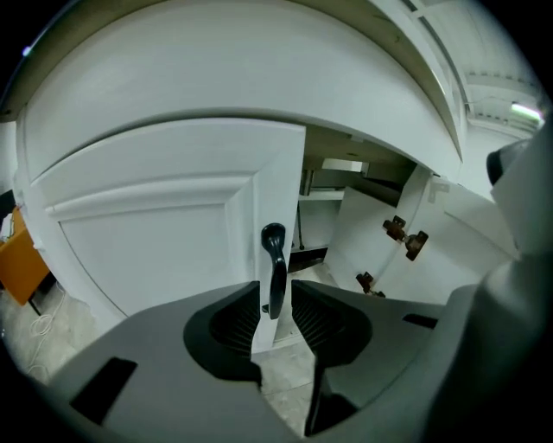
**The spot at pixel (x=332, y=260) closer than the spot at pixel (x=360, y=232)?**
no

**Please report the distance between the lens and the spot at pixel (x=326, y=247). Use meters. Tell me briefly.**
It's 0.80 meters away.

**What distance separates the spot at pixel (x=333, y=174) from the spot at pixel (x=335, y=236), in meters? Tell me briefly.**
Approximately 0.27 meters.

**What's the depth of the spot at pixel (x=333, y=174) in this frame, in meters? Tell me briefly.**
0.52 meters.

